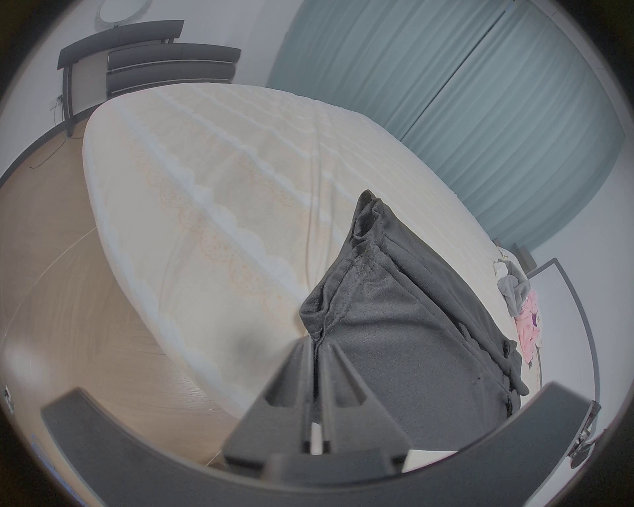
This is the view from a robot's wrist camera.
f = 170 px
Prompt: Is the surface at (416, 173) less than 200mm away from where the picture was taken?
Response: No.

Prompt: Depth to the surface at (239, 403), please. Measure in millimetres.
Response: 66mm.

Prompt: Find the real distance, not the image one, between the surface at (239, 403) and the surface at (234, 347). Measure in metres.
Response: 0.030m.

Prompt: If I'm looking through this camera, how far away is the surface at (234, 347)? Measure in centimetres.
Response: 7.8cm.

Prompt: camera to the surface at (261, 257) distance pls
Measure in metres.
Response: 0.110m.

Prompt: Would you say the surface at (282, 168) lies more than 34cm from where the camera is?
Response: No.

